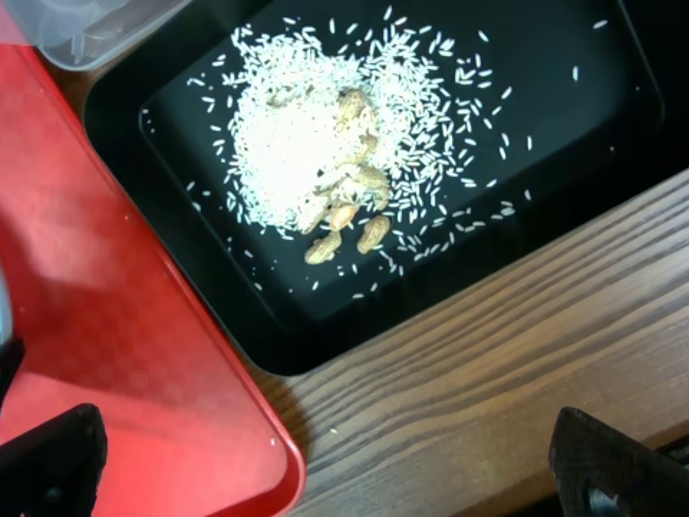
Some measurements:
How far must the arm move sideways so the gripper is aligned with the black tray located at <623, 127>, in metres?
right: 0.16 meters
How far is the black tray located at <623, 127> beyond where the jaws currently end, along the gripper axis, in metres?
0.18 meters
How much higher or lower than the tool line is the black tray located at <623, 127>, as seen by the wrist camera, in metres?
up: 0.03 meters
